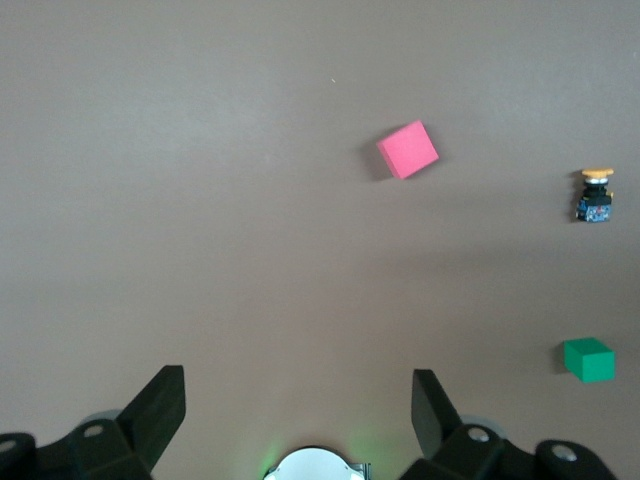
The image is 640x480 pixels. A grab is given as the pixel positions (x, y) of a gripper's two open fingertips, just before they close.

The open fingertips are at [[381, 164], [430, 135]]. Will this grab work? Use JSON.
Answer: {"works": true}

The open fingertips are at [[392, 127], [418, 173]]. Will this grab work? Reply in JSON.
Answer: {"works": true}

